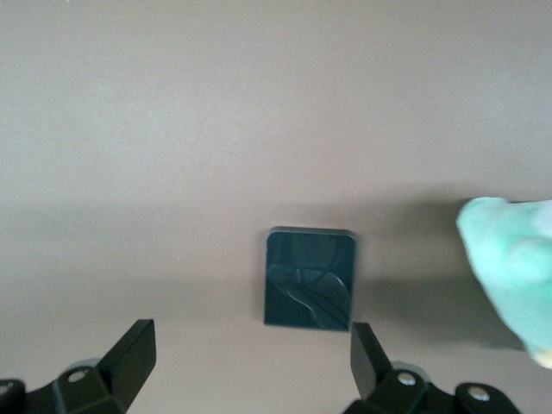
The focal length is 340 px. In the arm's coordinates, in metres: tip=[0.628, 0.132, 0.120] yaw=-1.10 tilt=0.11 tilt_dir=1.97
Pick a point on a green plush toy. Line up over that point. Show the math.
Green plush toy: pixel (509, 266)
Where the gripper would land: (279, 265)
Offset right in the picture ~ 0.139 m
Offset up in the picture ~ 0.024 m
Picture right, in the arm's axes = (cos(yaw), sin(yaw)) = (cos(-1.10), sin(-1.10)) = (0.454, -0.891)
Picture up, in the arm's axes = (-sin(yaw), cos(yaw)) = (0.891, 0.454)
Move = offset right * picture right + offset up * picture up = 0.139 * (0.454, -0.891) + 0.024 * (0.891, 0.454) = (0.084, -0.113) m
Target = tip + move = (0.628, 0.132) + (0.084, -0.113) = (0.712, 0.019) m
Length of the move = sqrt(0.084**2 + (-0.113)**2) = 0.141 m
Already lined up (within 0.02 m)? 0.141 >= 0.02, so no
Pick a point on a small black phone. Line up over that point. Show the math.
Small black phone: pixel (309, 277)
Where the gripper would land: (279, 265)
Offset right in the picture ~ 0.025 m
Offset up in the picture ~ -0.009 m
Picture right, in the arm's axes = (cos(yaw), sin(yaw)) = (cos(-1.10), sin(-1.10)) = (0.454, -0.891)
Picture up, in the arm's axes = (-sin(yaw), cos(yaw)) = (0.891, 0.454)
Move = offset right * picture right + offset up * picture up = 0.025 * (0.454, -0.891) + (-0.009) * (0.891, 0.454) = (0.003, -0.026) m
Target = tip + move = (0.628, 0.132) + (0.003, -0.026) = (0.631, 0.106) m
Length of the move = sqrt(0.003**2 + (-0.026)**2) = 0.026 m
Already lined up (within 0.02 m)? 0.026 >= 0.02, so no
